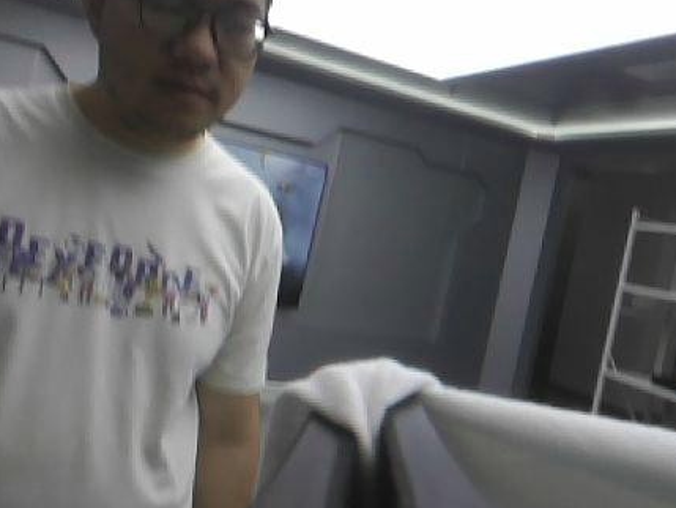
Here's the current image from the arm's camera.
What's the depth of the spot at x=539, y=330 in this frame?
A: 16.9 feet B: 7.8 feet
A
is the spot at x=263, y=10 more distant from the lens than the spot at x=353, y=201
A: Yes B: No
B
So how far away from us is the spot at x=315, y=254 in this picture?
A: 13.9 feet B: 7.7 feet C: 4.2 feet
A
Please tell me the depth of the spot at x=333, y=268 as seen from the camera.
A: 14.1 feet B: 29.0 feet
A
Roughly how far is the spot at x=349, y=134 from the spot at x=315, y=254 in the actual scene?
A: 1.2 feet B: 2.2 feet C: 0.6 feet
B
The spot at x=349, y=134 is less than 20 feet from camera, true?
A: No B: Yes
B
